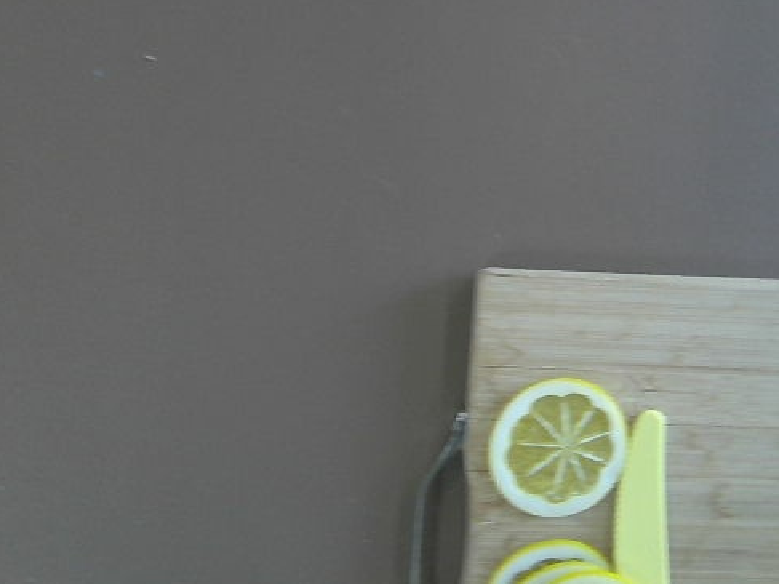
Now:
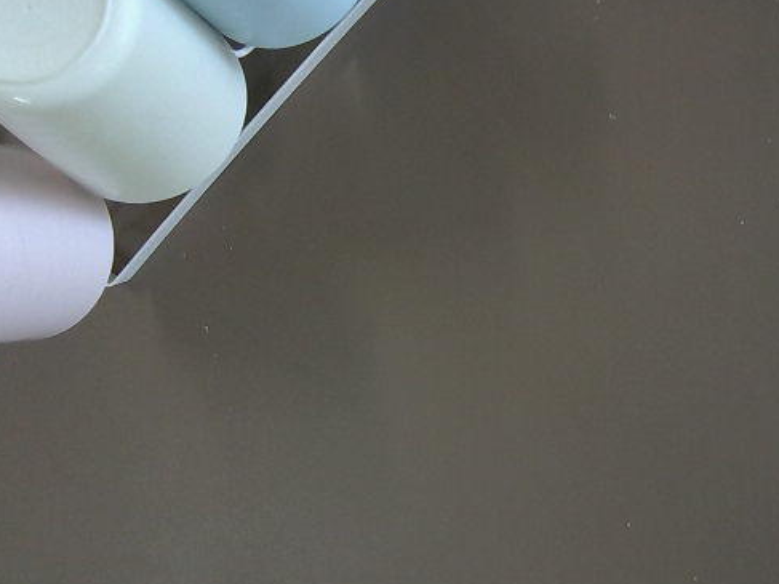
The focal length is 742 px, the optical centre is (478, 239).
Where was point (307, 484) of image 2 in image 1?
out of view
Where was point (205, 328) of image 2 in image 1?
out of view
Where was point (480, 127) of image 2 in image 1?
out of view
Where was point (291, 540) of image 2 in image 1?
out of view
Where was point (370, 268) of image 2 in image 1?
out of view
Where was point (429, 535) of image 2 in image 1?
out of view
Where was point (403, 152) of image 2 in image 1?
out of view
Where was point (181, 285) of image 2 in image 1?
out of view
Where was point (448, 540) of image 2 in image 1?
out of view
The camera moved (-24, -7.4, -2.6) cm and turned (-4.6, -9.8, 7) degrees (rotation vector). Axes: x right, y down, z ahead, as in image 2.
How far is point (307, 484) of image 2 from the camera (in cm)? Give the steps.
Same point in image 1: out of view, so can't triangulate
Estimated depth ≈ 38.0 cm
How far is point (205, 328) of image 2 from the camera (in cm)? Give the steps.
Same point in image 1: out of view, so can't triangulate
Estimated depth ≈ 37.4 cm
